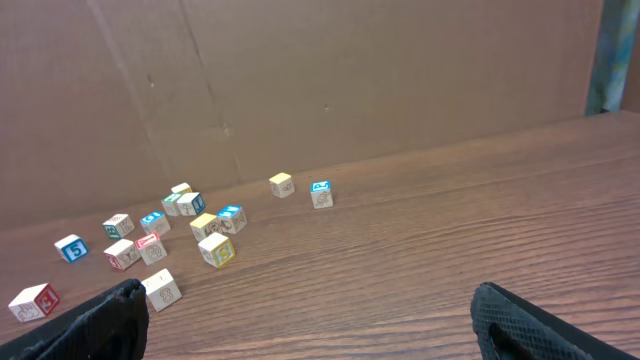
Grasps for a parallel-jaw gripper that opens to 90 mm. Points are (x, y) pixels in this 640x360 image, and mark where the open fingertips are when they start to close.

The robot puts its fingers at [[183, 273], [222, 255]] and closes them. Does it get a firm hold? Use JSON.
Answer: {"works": false, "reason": "finger_hits_object"}

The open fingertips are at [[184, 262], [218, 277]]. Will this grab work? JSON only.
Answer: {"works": false, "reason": "misses"}

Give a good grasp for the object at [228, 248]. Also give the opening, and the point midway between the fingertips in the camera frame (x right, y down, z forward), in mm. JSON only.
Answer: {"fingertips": [[200, 263], [237, 246]], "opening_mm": 51, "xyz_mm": [-128, 100, 426]}

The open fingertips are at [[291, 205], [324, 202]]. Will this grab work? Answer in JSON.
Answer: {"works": false, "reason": "finger_hits_object"}

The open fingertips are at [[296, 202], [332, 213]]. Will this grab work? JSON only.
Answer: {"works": false, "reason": "slips"}

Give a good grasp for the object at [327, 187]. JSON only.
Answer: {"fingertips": [[307, 201], [340, 197]]}

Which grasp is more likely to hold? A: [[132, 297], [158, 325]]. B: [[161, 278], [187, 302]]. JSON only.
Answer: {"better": "B", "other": "slips"}

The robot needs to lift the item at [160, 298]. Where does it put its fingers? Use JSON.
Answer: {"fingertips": [[144, 308], [186, 282]]}

